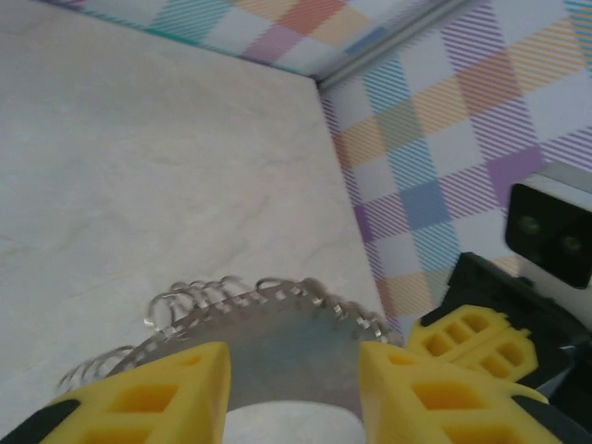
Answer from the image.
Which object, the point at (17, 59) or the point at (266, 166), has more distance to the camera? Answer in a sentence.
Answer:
That would be the point at (266, 166).
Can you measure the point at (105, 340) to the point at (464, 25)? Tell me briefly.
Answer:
Best guess: 751 mm.
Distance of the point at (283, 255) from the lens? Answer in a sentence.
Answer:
That's 575 mm.
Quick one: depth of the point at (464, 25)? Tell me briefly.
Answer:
653 mm from the camera.
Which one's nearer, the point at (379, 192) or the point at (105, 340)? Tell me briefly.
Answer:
The point at (105, 340), I think.
